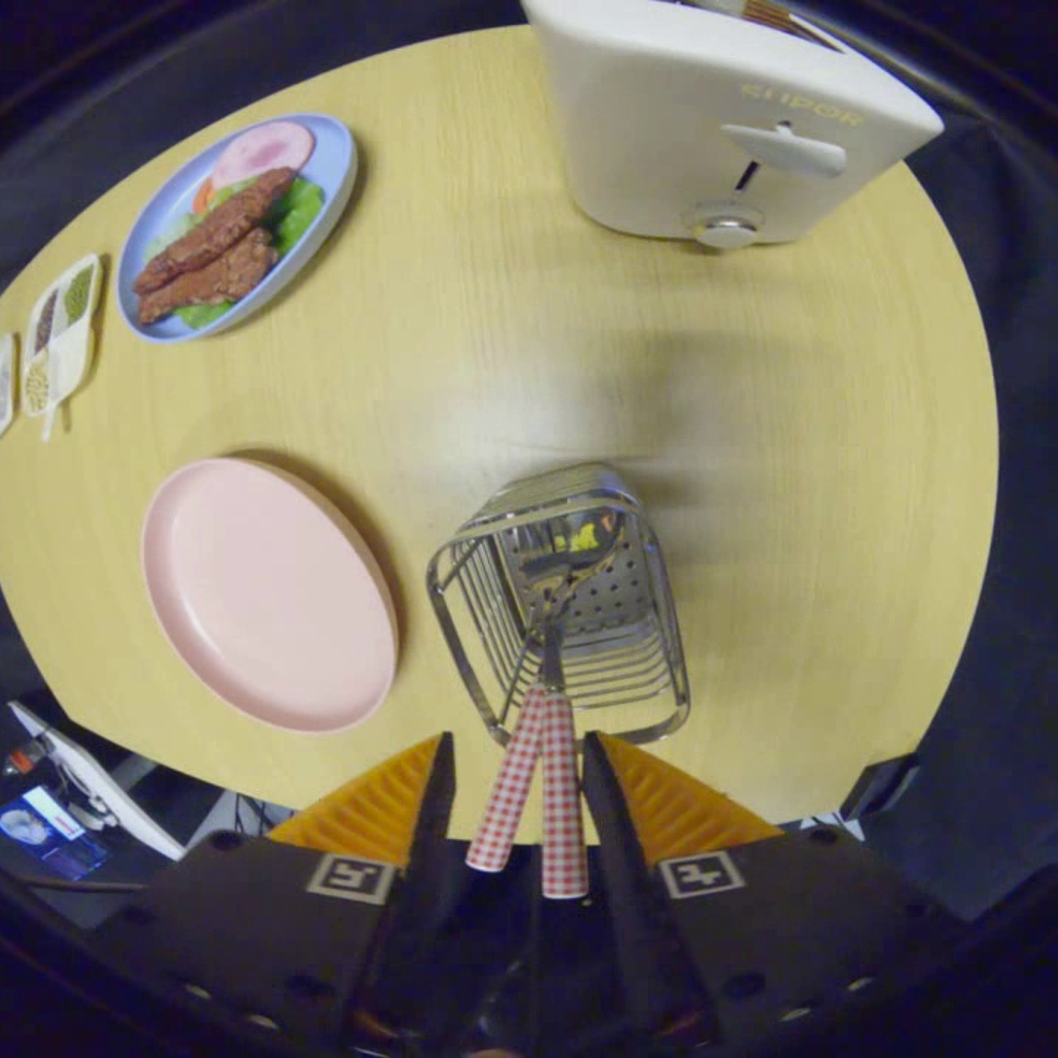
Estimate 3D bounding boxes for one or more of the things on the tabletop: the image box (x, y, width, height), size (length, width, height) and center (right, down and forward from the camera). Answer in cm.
1. pink oval plate: [141, 458, 256, 275]; [21.9, 20.2, 1.5]; [-18.2, 5.6, 26.8] cm

